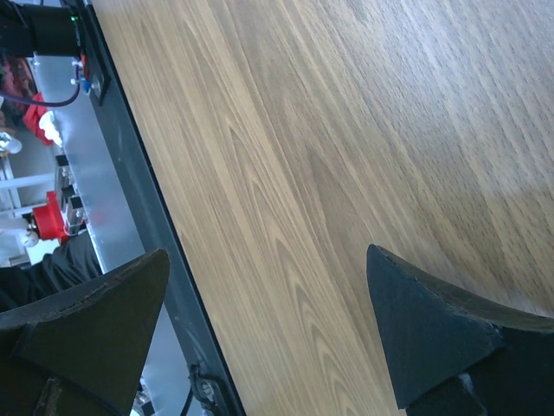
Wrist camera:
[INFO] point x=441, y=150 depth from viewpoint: 14.0 centimetres
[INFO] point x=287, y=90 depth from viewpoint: 20.0 centimetres
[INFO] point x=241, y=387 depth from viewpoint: 36.8 centimetres
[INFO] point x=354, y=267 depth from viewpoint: 19.5 centimetres
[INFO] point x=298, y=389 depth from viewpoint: 27.9 centimetres
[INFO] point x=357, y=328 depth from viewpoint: 20.6 centimetres
